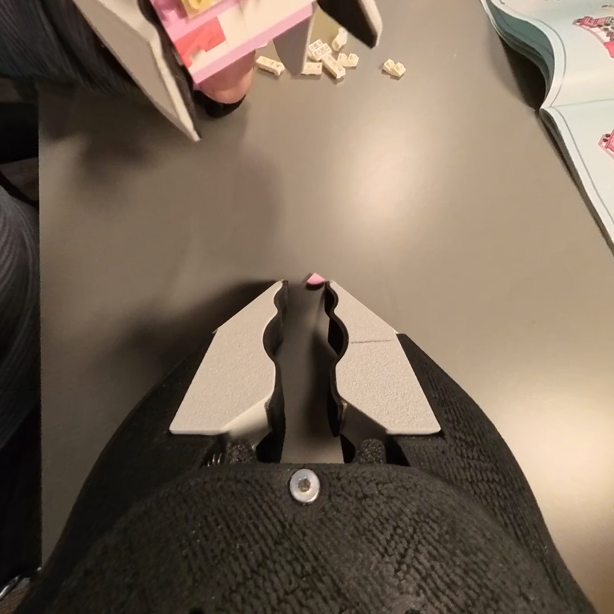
Along the viewing direction, how far away is pixel (193, 16), in centimetres? Roughly is fine.
approx. 8 centimetres

Along the viewing direction, how far away is pixel (531, 69), in centimetres? Roughly is fine.
approx. 20 centimetres

Along the viewing direction, how far away is pixel (18, 85), in centimetres? Roughly is fine.
approx. 28 centimetres

Along the viewing direction, how far away is pixel (520, 195), in centimetres? Roughly is fine.
approx. 17 centimetres

Along the viewing direction, how far away is pixel (71, 253), in centimetres? Roughly is fine.
approx. 17 centimetres

Along the viewing direction, how far away is pixel (437, 112), in centimetres? Roughly is fine.
approx. 19 centimetres

